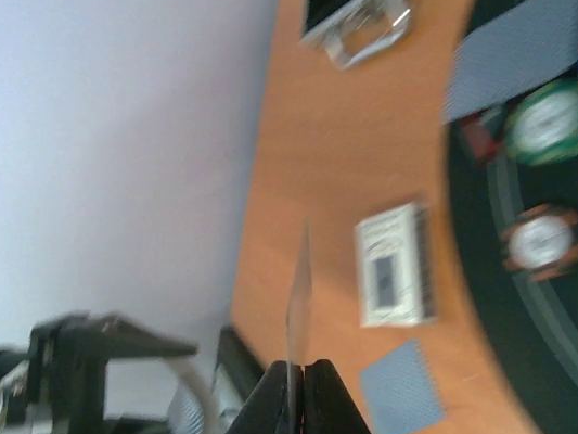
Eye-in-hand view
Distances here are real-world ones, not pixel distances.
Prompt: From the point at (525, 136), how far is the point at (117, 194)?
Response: 56.6 cm

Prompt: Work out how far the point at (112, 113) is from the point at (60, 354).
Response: 43.2 cm

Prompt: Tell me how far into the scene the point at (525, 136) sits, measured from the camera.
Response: 23.1 cm

